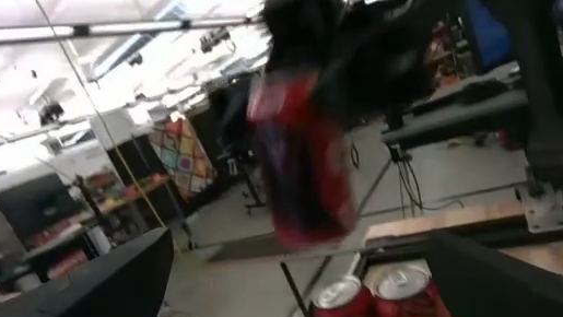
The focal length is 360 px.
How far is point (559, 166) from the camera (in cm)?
49.7
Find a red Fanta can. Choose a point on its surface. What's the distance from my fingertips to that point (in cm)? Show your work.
Where the fingertips would meet: at (301, 244), depth: about 11.0 cm
Red Fanta can: at (301, 145), depth: about 23.9 cm
Forward = object depth - fingertip depth = 23.9 - 11.0 = 12.9 cm
Right of the fingertips: about 1.2 cm
Down from the fingertips: about -4.4 cm
Straight-line distance = sqrt(forward^2 + right^2 + down^2) = sqrt(12.9^2 + 1.2^2 + (-4.4)^2) = 13.7 cm
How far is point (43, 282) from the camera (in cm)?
287.9
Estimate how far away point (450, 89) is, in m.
1.121
